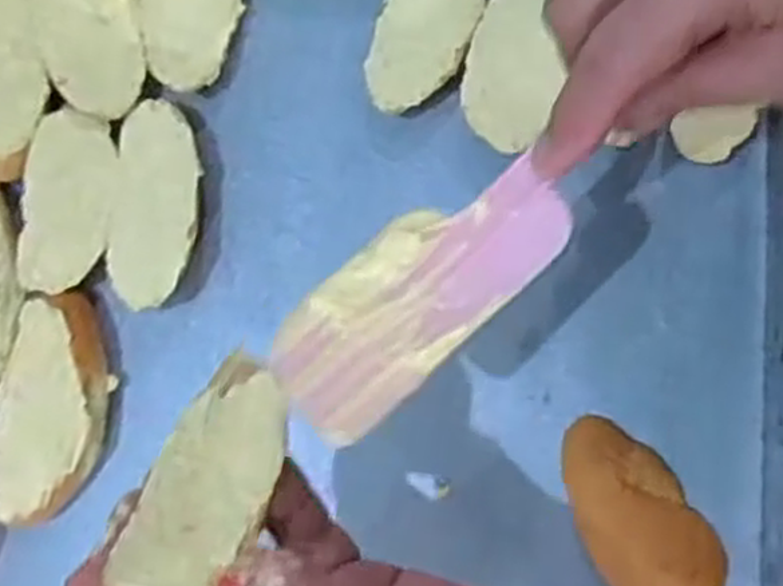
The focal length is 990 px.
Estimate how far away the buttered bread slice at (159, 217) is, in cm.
41.1
